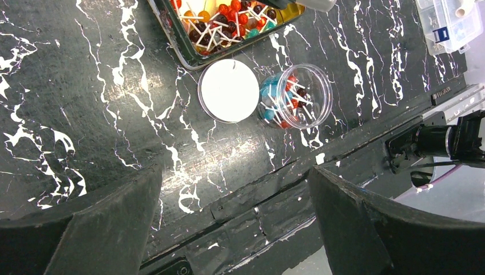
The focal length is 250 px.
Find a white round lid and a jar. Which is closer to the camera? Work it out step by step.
White round lid: pixel (229, 86), depth ≈ 32.4 cm
Jar: pixel (295, 91), depth ≈ 37.2 cm
Comparison: 32.4 < 37.2
Answer: white round lid
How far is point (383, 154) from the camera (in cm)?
47.5
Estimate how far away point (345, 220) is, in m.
0.100
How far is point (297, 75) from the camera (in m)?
0.380
